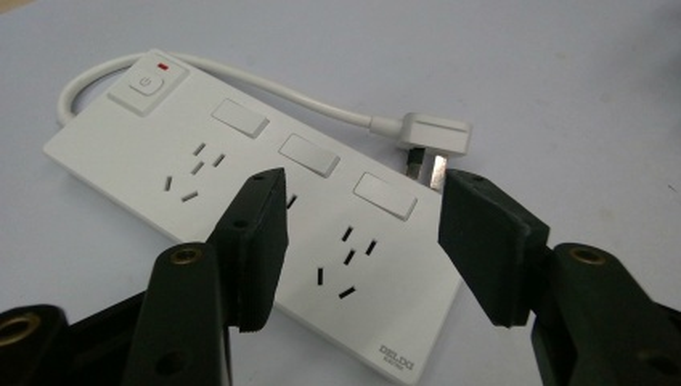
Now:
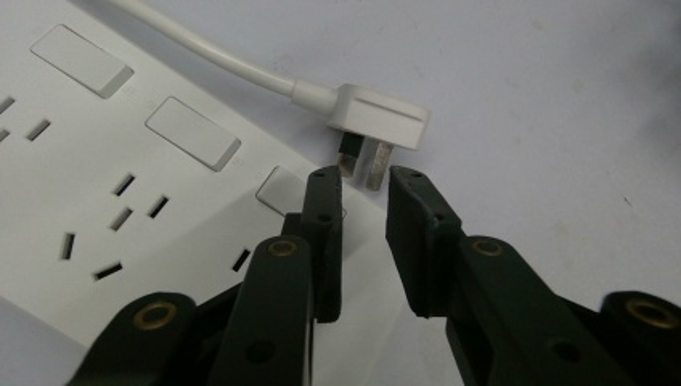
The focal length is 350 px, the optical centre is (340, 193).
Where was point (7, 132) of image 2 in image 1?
[202, 163]
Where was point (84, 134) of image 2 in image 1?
[244, 160]
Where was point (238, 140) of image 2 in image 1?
[338, 157]
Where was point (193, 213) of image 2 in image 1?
[313, 205]
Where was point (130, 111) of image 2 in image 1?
[269, 145]
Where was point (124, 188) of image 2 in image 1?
hidden
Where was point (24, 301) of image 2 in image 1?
hidden
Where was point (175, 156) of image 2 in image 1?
[299, 170]
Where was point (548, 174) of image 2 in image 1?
[586, 170]
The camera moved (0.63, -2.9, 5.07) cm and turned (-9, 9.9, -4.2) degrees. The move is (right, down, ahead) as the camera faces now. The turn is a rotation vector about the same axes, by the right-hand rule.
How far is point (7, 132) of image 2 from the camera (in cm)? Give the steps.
Match in image 1: (202, 163)
Lens distortion: small
Corrected for the turn = (202, 163) rotated by (9, -9.9, 4.2) degrees = (126, 87)
Shift in x = 126 - 7 = 119 px
Pixels from centre = 126 - 340 = -214 px
Depth = (focal length * move right - pixels from centre * move ahead) / shift = (350 * 0.63 - (-214) * 5.07) / 119 = (220.5 - (-1084.98)) / 119 = 1305.48 / 119 = 11.0 cm
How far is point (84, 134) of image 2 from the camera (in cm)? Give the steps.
Match in image 1: (244, 160)
Lens distortion: small
Corrected for the turn = (244, 160) rotated by (9, -9.9, 4.2) degrees = (176, 89)
Shift in x = 176 - 84 = 92 px
Pixels from centre = 176 - 340 = -164 px
Depth = (focal length * move right - pixels from centre * move ahead) / shift = (350 * 0.63 - (-164) * 5.07) / 92 = (220.5 - (-831.48)) / 92 = 1051.98 / 92 = 11.4 cm
